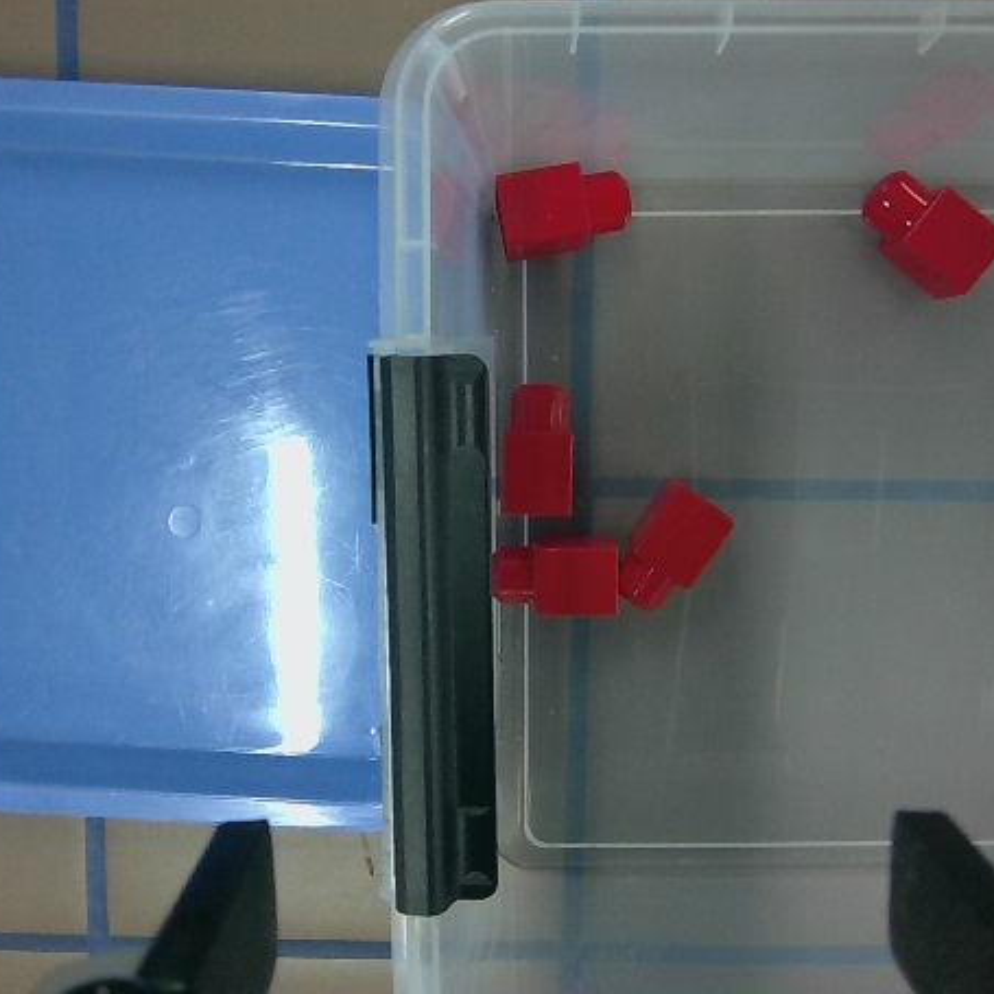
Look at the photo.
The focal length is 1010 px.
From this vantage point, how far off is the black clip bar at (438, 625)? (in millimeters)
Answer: 305 millimeters
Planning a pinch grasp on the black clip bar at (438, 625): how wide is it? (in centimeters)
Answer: 3.3 centimeters
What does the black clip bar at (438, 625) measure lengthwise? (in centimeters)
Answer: 17.2 centimeters
